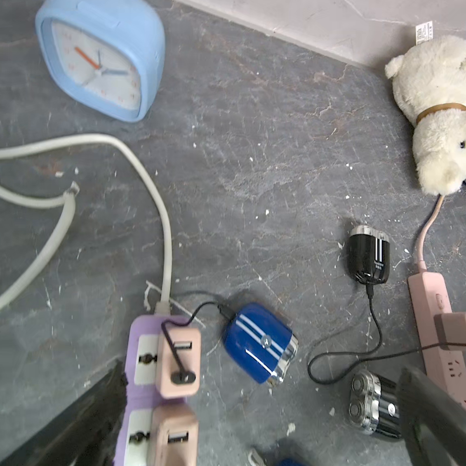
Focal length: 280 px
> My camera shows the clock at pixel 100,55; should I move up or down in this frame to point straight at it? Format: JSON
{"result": "up"}
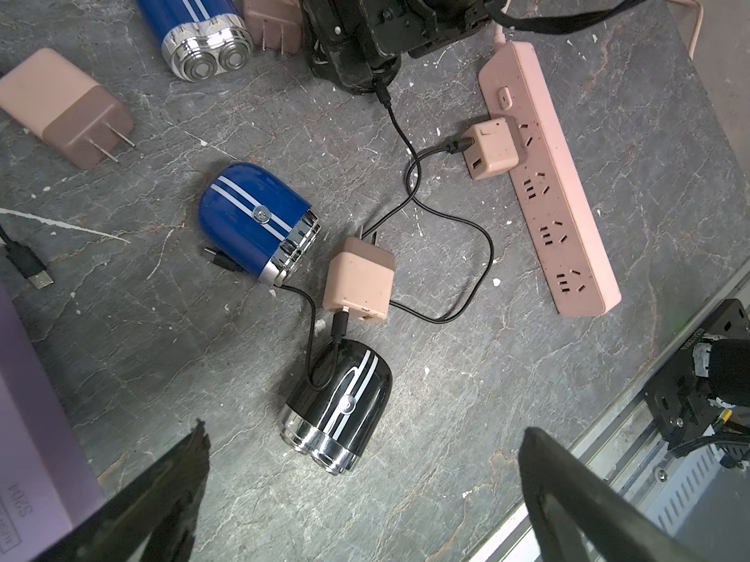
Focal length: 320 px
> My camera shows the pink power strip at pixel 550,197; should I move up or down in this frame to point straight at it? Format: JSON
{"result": "up"}
